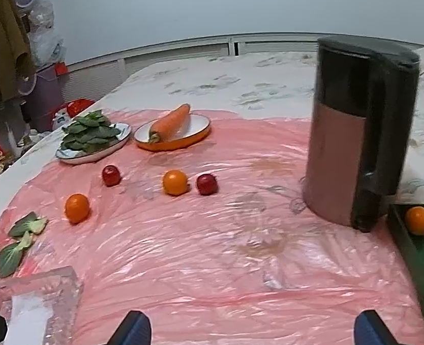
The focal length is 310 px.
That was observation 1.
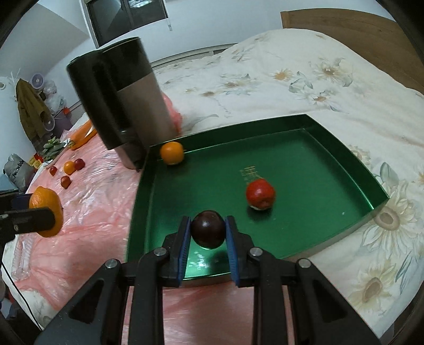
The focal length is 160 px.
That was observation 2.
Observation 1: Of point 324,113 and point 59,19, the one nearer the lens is point 324,113.
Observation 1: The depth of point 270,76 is 110.7cm.
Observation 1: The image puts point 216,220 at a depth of 40.6cm.
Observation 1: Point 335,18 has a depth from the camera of 177.4cm.
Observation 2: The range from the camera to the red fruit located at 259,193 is 15.7cm.
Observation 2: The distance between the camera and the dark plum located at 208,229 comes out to 11.0cm.
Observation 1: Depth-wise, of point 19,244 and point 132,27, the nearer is point 19,244.
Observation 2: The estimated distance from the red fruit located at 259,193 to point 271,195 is 1.3cm.
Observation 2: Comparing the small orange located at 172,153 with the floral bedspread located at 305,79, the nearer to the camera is the small orange.
